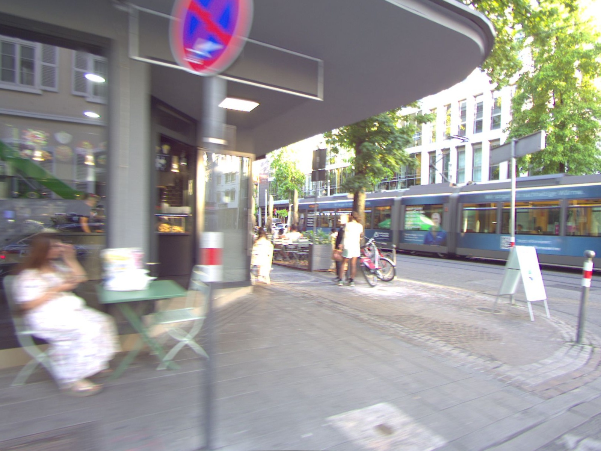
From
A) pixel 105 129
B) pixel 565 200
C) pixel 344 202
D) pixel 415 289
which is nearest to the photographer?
pixel 105 129

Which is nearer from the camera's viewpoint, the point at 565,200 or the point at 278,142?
the point at 278,142

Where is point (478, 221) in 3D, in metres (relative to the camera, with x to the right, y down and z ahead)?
(8.77, -0.18, 18.37)

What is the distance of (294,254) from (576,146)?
15.6 m

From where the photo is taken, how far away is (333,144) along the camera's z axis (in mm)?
10108

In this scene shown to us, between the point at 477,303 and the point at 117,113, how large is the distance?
680cm

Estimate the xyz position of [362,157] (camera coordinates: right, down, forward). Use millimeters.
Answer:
(1668, -1757, 10034)

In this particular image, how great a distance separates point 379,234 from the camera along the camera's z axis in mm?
20845

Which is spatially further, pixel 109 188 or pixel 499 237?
pixel 499 237

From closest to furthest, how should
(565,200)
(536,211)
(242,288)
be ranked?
1. (242,288)
2. (565,200)
3. (536,211)

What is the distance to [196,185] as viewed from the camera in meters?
2.21

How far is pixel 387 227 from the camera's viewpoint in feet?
66.8

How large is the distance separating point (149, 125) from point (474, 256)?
16.5m

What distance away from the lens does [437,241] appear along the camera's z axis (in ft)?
57.8

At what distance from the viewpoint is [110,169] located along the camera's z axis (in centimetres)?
368

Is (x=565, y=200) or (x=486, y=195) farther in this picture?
(x=486, y=195)

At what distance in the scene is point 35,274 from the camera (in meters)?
3.06

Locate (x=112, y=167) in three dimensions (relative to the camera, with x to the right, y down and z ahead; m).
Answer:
(-1.90, -0.57, 3.72)

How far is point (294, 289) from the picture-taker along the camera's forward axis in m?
7.48

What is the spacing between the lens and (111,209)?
371 cm

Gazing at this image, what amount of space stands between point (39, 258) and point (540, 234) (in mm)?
15388

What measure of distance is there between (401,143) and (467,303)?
4175 mm

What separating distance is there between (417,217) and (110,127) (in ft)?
55.4
